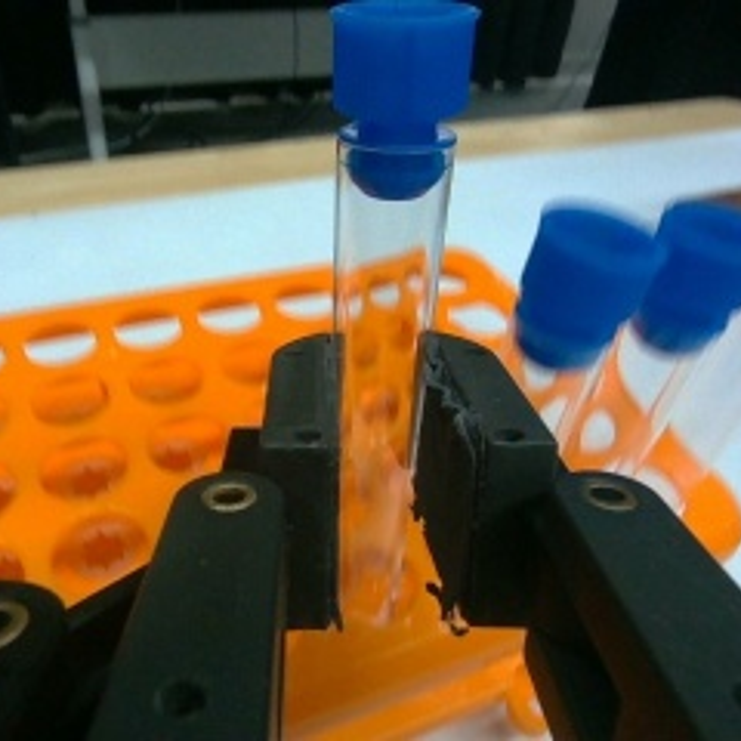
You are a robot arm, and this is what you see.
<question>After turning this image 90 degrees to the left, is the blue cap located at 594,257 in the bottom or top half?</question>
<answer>Top</answer>
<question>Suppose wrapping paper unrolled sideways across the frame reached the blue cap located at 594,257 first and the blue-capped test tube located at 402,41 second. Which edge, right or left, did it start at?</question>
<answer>Right</answer>
